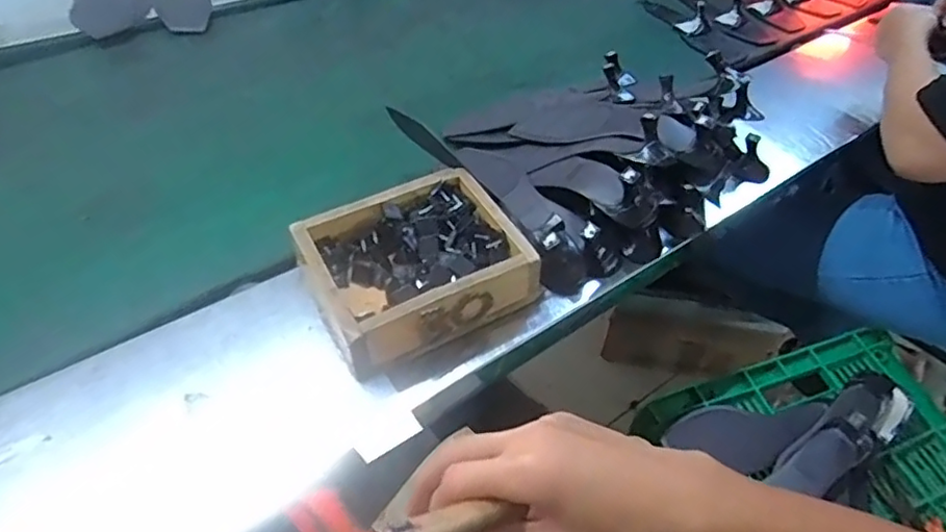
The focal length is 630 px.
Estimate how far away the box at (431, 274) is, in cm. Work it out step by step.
Endpoints: (323, 319), (523, 233)
Physical size ≈ 20.2 cm
Size in the image = √((523 - 323)² + (319 - 233)²) = 218 px
Distance from the camera = focal length · physical size / size in the image = 630 · 20.2 / 218 = 58.4 cm
